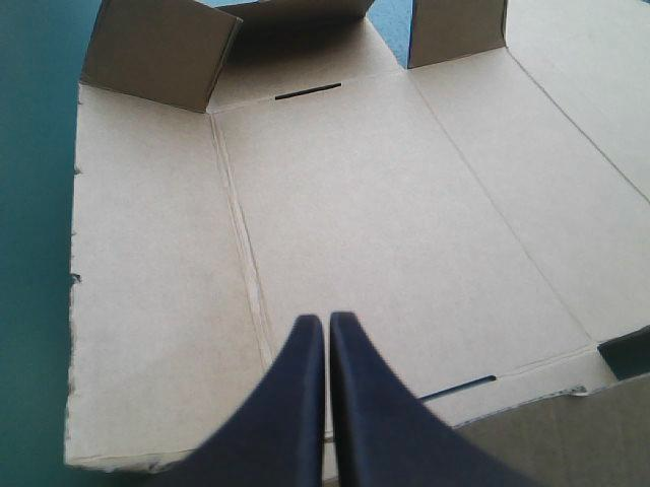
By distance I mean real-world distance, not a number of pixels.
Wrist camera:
Can you estimate how far pixel x=218, y=390 is from pixel x=607, y=457? -> 178 millimetres
In terms of distance to the camera, which is greater: pixel x=309, y=238 or pixel x=218, y=390? -> Pixel x=309, y=238
Range to pixel x=187, y=427? -> 239 millimetres
